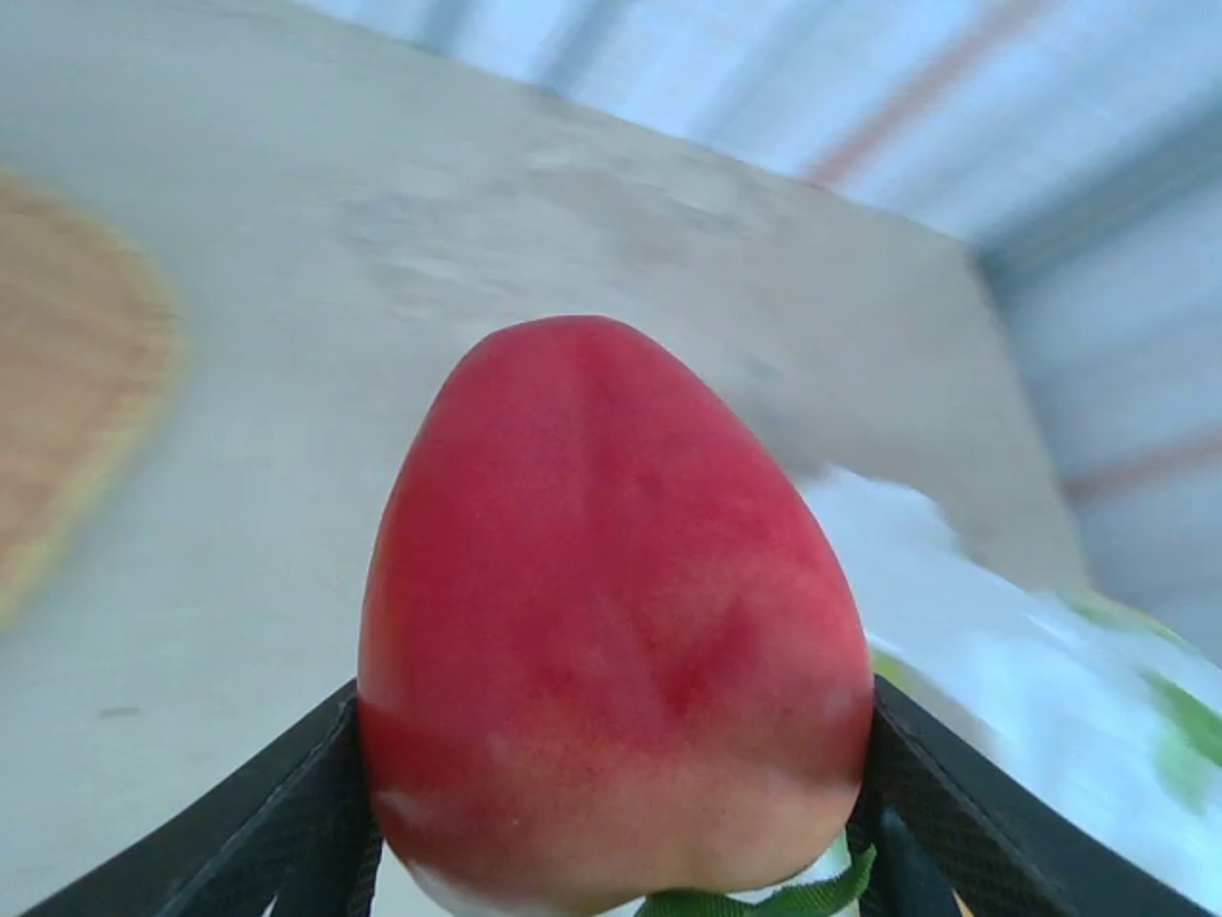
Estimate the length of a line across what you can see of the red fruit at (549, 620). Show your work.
Actual size ≈ 5.6 cm
Edge pixels: (360, 652), (840, 572)
Apparent size = √((840 − 360)² + (652 − 572)²) = 487 px
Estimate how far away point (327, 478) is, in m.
0.328
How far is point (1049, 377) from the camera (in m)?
0.775
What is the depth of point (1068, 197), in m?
0.732
